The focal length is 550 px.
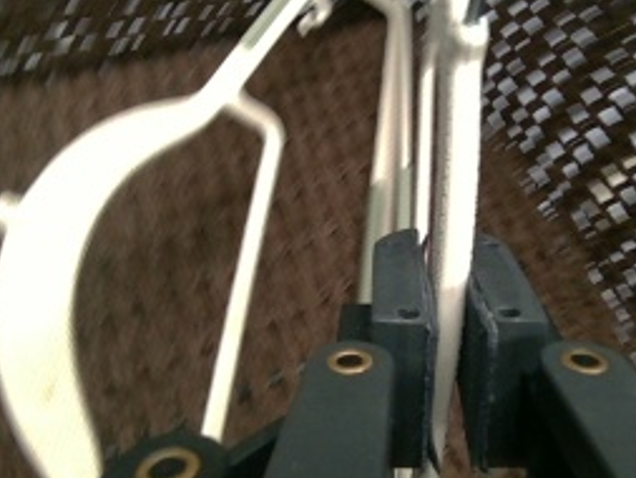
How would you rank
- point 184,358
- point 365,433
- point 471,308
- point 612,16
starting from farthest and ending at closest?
point 184,358, point 612,16, point 471,308, point 365,433

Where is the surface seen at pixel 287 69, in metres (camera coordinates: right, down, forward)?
(-0.015, -0.089, 0.290)

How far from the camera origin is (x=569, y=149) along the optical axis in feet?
0.749

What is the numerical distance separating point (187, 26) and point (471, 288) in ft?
0.813

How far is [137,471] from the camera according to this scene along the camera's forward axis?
5.9cm

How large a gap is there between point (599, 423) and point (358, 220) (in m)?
0.198

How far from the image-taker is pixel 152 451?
61 mm

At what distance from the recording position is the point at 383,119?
280 mm

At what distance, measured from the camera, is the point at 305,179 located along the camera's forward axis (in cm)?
25.9

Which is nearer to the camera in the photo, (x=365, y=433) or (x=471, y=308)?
(x=365, y=433)

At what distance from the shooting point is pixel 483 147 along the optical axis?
0.273 meters

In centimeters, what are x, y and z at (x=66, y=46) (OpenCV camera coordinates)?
(-11.7, -9.0, 27.1)

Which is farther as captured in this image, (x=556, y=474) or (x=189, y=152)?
(x=189, y=152)

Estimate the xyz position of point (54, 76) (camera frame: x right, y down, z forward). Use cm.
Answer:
(-12.6, -7.8, 27.8)

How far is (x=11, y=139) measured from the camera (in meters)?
0.260

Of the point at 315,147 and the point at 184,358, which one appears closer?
the point at 184,358

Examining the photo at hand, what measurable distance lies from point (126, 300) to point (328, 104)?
135 mm

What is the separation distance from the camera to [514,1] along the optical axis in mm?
229

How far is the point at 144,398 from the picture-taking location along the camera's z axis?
209 millimetres

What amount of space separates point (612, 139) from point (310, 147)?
0.135m

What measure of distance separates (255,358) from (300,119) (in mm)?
121

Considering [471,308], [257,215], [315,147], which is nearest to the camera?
[471,308]
